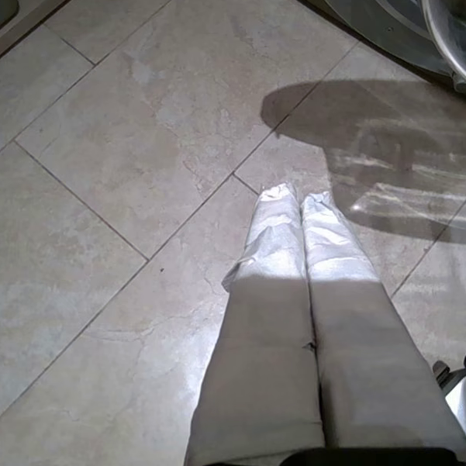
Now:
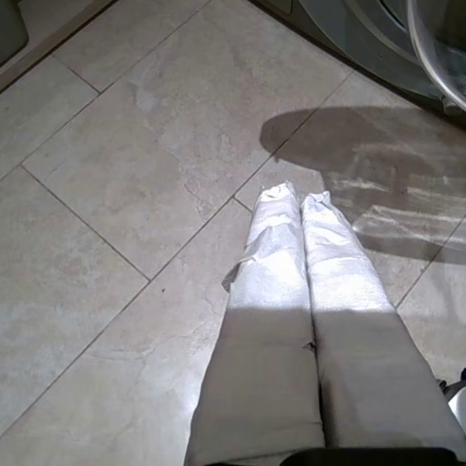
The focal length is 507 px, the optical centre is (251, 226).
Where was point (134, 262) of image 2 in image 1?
[132, 241]
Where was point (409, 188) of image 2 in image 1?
[413, 165]
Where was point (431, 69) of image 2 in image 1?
[443, 45]
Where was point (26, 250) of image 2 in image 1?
[22, 229]
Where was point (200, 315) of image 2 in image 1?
[199, 295]
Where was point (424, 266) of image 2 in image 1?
[428, 245]
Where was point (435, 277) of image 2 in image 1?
[439, 257]
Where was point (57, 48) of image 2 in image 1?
[50, 17]
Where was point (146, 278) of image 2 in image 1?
[145, 258]
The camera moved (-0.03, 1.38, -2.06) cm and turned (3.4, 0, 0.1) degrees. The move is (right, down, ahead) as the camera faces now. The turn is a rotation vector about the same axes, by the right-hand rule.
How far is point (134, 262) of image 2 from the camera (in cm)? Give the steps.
Same point in image 1: (132, 241)
Lens distortion: small
Corrected for the turn = (132, 241) rotated by (-3.4, 0, -0.1) degrees = (132, 271)
Parallax in y = 271 − 262 = 9 px, too small to triangulate
Depth by eye ≈ 87.0 cm
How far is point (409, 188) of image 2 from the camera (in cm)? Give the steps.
Same point in image 1: (413, 165)
Lens distortion: small
Corrected for the turn = (413, 165) rotated by (-3.4, 0, -0.1) degrees = (412, 195)
Parallax in y = 195 − 188 = 7 px, too small to triangulate
Depth by eye ≈ 92.3 cm
